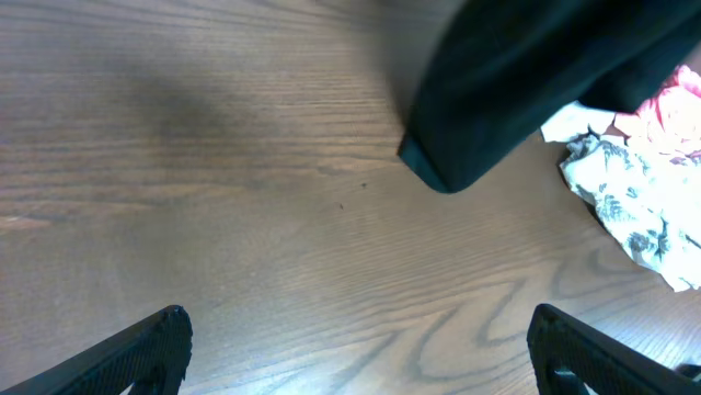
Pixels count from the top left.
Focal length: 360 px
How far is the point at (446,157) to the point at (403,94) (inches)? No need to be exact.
About 4 in.
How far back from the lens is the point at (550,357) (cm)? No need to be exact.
About 9 cm.
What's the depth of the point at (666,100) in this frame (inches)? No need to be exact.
About 25 in.
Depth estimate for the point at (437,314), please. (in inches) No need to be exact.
About 16 in.
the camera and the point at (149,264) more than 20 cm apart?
Yes.
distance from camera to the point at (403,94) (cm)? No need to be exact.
About 47 cm.
